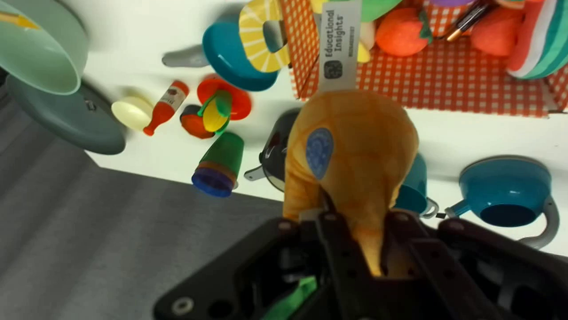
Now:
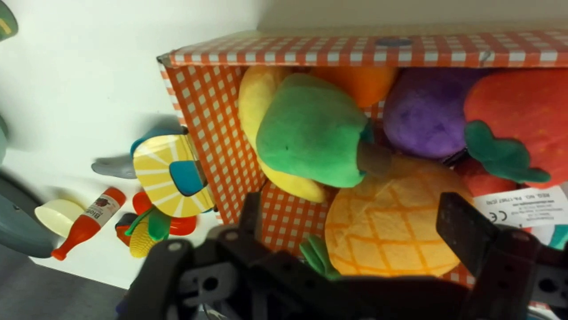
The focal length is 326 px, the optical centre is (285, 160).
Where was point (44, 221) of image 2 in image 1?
[119, 117]
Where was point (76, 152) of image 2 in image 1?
[147, 48]
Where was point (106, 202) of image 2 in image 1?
[175, 91]
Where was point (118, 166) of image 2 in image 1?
[187, 56]
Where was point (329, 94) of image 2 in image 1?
out of view
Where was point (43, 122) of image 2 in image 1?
[118, 21]
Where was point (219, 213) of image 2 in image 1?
[292, 70]
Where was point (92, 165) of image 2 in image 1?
[162, 59]
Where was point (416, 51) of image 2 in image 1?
out of view
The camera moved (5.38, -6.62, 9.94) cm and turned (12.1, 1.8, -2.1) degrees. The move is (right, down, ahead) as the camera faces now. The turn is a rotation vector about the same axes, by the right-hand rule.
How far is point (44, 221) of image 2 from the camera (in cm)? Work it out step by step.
Match in image 1: (119, 117)
Lens distortion: small
Corrected for the turn = (119, 117) rotated by (-12.1, -1.8, 2.1) degrees = (108, 180)
Shift in x = 108 − 44 = 64 px
Pixels from centre = 108 − 285 = -177 px
Depth = (focal length × move right − pixels from centre × move ahead) / shift = (326 × 5.38 − (-177) × 9.94) / 64 = (1753.88 − (-1759.38)) / 64 = 3513.26 / 64 = 54.9 cm
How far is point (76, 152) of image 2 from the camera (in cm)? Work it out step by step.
Match in image 1: (147, 48)
Lens distortion: small
Corrected for the turn = (147, 48) rotated by (-12.1, -1.8, 2.1) degrees = (145, 115)
Shift in x = 145 − 76 = 69 px
Pixels from centre = 145 − 285 = -140 px
Depth = (focal length × move right − pixels from centre × move ahead) / shift = (326 × 5.38 − (-140) × 9.94) / 69 = (1753.88 − (-1391.6)) / 69 = 3145.48 / 69 = 45.6 cm
